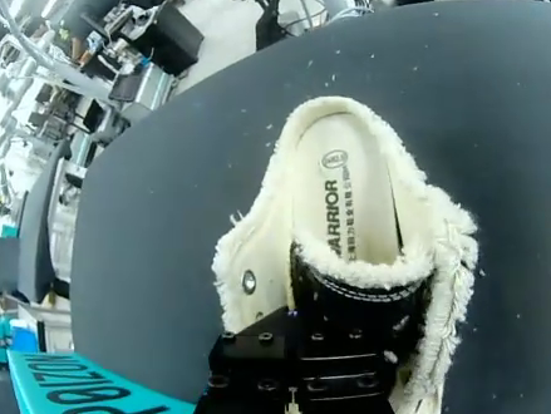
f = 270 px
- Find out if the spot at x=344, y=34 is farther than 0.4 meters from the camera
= No
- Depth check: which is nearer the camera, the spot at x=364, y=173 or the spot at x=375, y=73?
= spot at x=364, y=173
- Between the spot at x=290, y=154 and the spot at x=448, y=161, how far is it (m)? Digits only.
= 0.110
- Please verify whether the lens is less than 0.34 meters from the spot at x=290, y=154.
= Yes
